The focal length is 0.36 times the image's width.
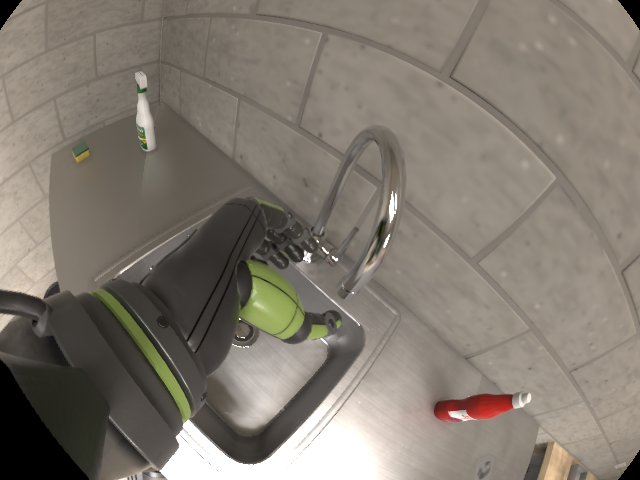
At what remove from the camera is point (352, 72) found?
31.9 cm

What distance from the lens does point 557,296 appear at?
0.254 metres

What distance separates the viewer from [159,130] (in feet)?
2.223

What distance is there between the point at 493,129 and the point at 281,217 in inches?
12.38

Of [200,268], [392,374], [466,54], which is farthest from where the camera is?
[392,374]

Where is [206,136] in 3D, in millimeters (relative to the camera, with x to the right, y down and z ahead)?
(-414, -377, 713)

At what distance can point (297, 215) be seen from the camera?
1.982 feet

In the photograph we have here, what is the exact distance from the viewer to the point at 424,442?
1.051ft

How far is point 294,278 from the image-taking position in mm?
533

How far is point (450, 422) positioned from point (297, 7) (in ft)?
3.106

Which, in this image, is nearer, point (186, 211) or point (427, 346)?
point (427, 346)

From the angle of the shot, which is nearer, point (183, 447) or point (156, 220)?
point (183, 447)

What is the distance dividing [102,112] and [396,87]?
123.9cm

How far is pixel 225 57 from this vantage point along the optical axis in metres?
0.459

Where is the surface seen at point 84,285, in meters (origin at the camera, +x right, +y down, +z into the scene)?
(-0.513, 0.099, 0.307)

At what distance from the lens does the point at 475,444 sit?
31.8 centimetres

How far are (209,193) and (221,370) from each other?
45.7cm

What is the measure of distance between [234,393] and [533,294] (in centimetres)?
67.4

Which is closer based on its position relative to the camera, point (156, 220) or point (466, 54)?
point (466, 54)

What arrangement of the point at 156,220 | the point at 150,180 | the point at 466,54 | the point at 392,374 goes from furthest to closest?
1. the point at 150,180
2. the point at 156,220
3. the point at 392,374
4. the point at 466,54

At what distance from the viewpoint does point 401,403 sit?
37.3cm

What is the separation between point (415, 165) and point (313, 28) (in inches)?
12.74

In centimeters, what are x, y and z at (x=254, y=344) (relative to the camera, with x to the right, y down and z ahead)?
(-16.7, 26.6, 53.0)
